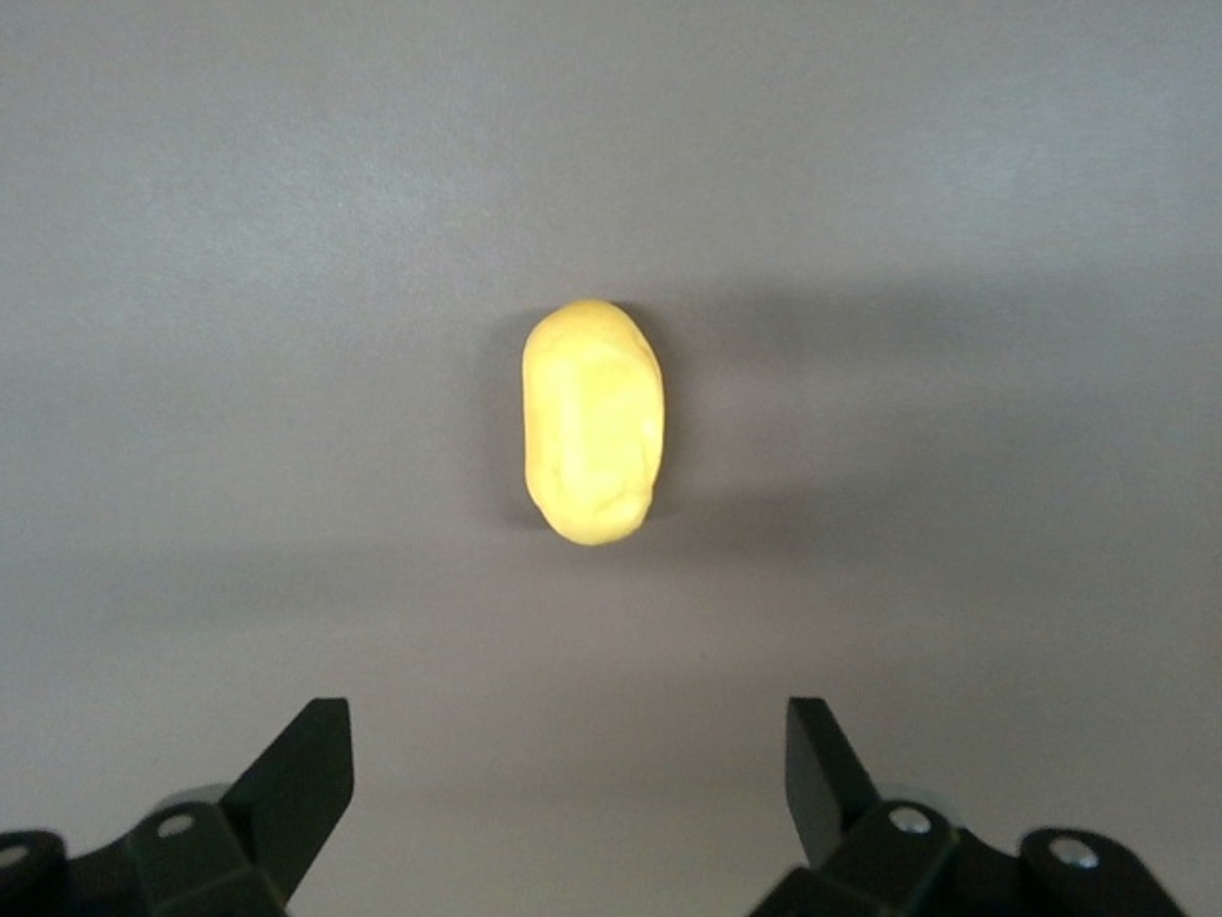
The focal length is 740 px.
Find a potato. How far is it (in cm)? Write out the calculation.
Pixel: (592, 421)
Opposite edges: (593, 300), (593, 545)
Size in pixels = 545 - 300 = 245 px
Real size ≈ 9.2 cm
Distance = focal length × real size / size in pixels = 740 × 9.2 / 245 = 27.8 cm
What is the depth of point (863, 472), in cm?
31.6
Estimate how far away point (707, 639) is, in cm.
33.5
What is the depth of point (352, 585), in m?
0.329
